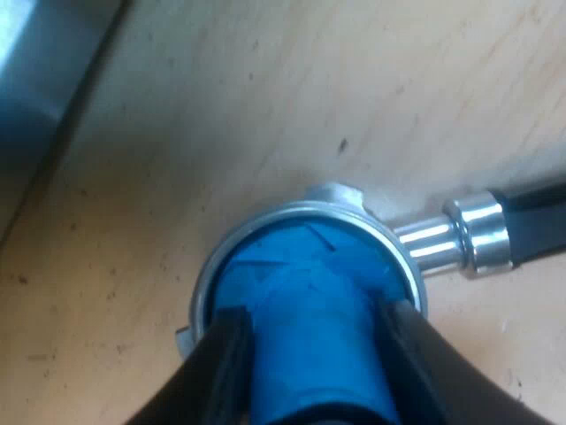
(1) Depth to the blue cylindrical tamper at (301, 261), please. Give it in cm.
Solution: 11.6
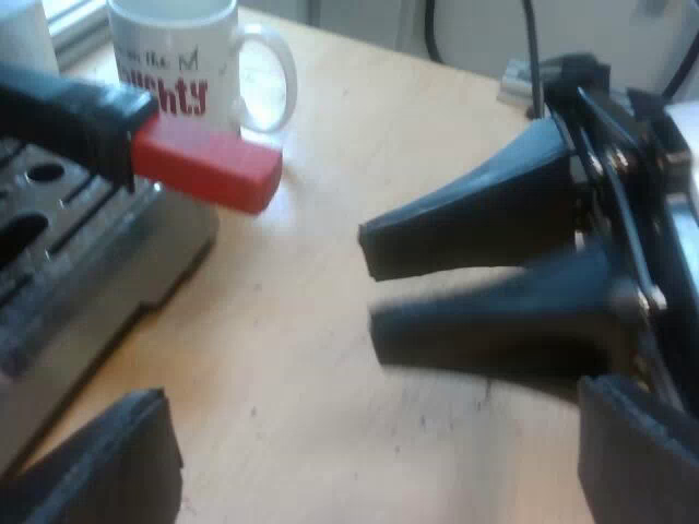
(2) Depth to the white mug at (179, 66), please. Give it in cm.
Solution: 41.4
